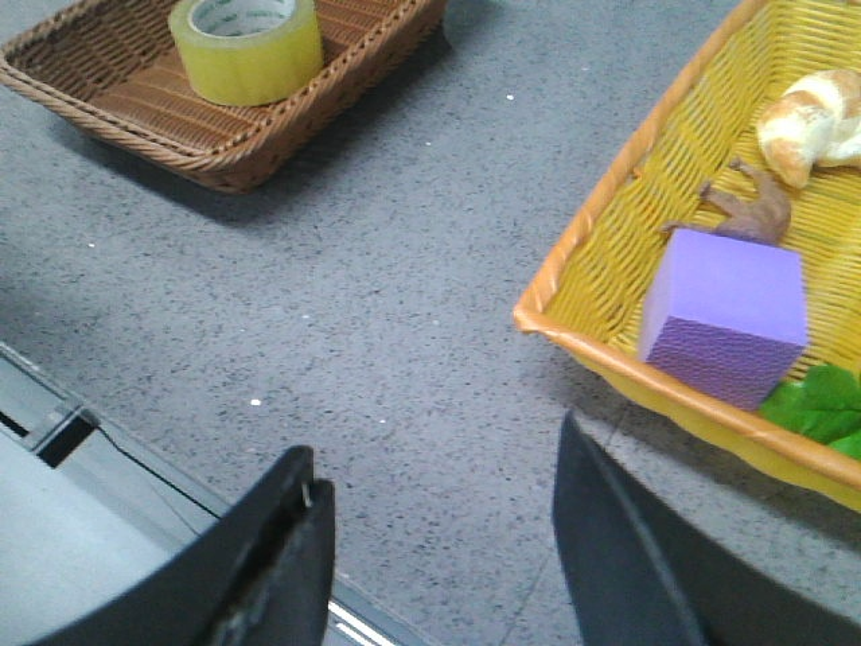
Is the yellow basket located at (x=581, y=302) positioned to the left or right of the gripper in this frame? Tell me briefly. From what I can see, right.
Can you tell how far the tape located at (x=249, y=53) is from the camera? Answer in a sentence. That's 48.2 cm.
What forward advance puts the fingertips level with the yellow basket located at (x=581, y=302)? Tell me briefly. Around 22.4 cm to go.
So is the tape located at (x=249, y=53) left of the fingers, or right of them? Tell me briefly. Left, judging by the image.
Up or down relative to the camera picture to get the arm pointing at the tape located at (x=249, y=53)? Tell me briefly. Up, in its own frame.
